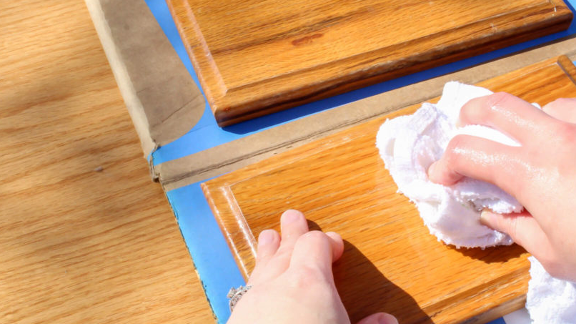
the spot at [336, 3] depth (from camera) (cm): 67.6
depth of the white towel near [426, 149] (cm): 58.9
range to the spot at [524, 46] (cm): 69.8
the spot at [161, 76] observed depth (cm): 66.8
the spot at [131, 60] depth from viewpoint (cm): 67.3
